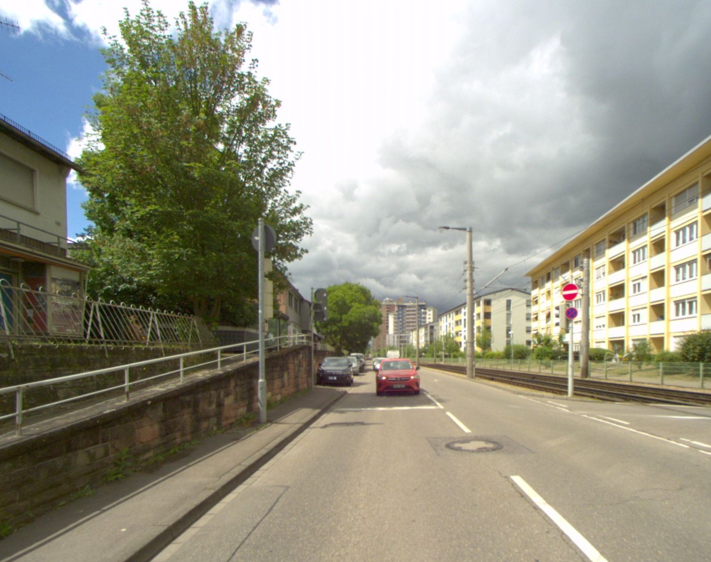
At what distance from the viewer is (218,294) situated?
12.8 meters

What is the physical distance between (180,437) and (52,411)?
96.0 inches

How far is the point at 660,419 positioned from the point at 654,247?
30.5 m

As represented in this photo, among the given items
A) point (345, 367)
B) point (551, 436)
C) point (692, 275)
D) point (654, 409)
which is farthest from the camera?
point (692, 275)

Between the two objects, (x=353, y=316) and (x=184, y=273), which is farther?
(x=353, y=316)

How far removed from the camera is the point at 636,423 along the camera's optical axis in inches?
341

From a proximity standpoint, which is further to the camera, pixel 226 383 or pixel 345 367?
pixel 345 367

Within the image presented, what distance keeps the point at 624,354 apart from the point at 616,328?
242 inches

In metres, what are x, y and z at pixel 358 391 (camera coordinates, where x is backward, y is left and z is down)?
(-19.37, -0.19, 5.21)

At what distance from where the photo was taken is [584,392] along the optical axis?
55.4ft

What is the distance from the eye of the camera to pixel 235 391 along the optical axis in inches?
344

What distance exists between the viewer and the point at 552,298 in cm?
5782

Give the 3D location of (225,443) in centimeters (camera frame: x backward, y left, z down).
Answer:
(-738, 229, 290)

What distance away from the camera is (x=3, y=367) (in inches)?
256

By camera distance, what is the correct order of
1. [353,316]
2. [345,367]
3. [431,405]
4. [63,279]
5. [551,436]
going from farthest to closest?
1. [353,316]
2. [345,367]
3. [63,279]
4. [431,405]
5. [551,436]

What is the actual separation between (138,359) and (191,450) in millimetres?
3857

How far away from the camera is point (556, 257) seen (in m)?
55.6

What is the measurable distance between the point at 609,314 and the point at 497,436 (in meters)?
39.2

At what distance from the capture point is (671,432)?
7390 millimetres

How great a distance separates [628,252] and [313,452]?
130 feet

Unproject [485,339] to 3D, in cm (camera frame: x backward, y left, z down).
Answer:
(-7633, -2453, 1093)

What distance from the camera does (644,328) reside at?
33674 millimetres

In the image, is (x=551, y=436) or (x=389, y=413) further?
(x=389, y=413)
